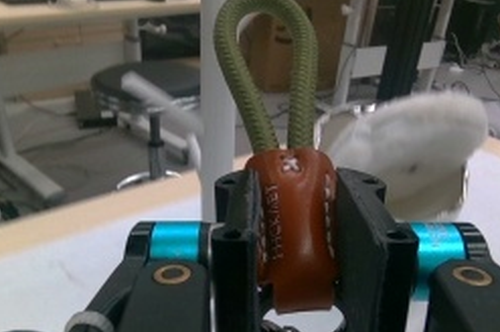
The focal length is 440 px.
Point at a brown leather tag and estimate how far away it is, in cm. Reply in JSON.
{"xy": [296, 175], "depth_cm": 10.6}
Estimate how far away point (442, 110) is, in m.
0.28
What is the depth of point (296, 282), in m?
0.10
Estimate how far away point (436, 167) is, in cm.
33.1
